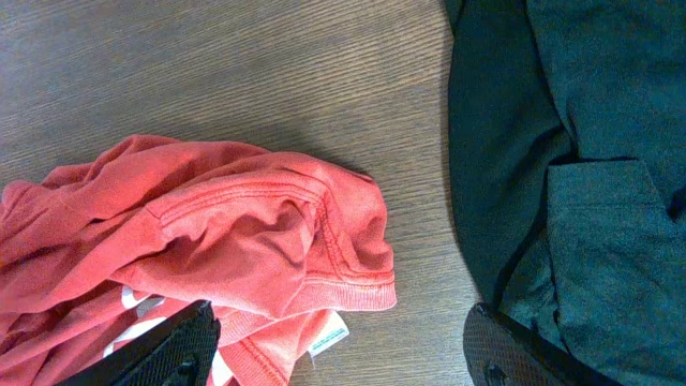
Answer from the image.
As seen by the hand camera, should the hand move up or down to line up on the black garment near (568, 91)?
Up
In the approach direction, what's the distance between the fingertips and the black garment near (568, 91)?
Roughly 11.2 cm
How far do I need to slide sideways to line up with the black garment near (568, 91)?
11.7 cm right
